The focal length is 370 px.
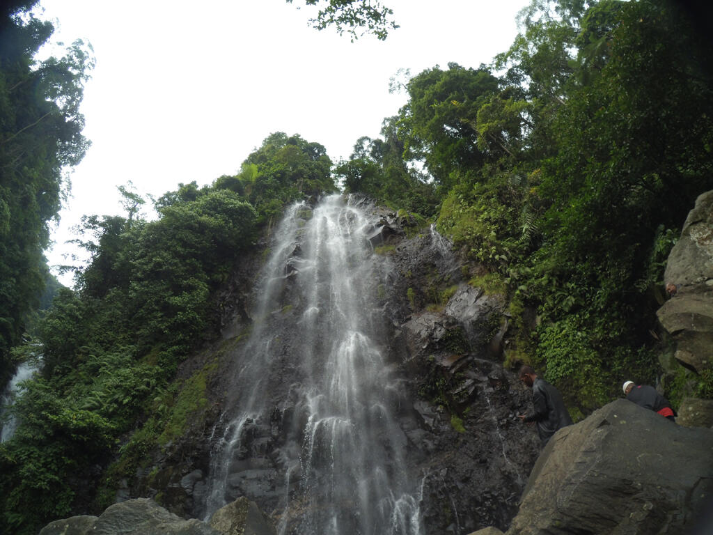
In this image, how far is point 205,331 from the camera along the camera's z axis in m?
15.0

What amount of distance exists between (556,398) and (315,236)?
15535 mm

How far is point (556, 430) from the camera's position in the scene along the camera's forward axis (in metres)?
5.28

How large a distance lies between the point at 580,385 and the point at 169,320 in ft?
45.5

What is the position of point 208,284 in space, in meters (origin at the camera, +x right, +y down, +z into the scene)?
(-6.90, 0.80, 17.08)

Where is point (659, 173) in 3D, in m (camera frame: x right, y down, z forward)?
(5.74, -1.79, 6.95)

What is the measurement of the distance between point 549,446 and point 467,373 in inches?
174

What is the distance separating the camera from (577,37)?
1540cm

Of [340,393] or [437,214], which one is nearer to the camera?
[340,393]

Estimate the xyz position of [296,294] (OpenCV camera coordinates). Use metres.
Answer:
(-2.53, 1.12, 15.36)

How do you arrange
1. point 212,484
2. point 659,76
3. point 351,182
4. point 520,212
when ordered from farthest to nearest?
point 351,182 > point 520,212 > point 212,484 > point 659,76

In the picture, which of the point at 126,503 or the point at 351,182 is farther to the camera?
the point at 351,182

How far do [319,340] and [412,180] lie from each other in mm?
15094

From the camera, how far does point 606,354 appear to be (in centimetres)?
771

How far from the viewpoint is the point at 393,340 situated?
448 inches

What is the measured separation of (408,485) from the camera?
7.81 m

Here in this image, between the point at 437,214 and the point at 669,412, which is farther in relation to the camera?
the point at 437,214

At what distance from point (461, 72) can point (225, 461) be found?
19026 millimetres

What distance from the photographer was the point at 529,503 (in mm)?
4008

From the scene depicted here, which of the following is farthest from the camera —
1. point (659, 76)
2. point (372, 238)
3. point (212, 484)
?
point (372, 238)

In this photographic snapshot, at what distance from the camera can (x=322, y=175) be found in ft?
99.7

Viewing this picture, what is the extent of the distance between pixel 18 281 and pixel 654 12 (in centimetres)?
2461

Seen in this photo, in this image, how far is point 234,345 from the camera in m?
13.8
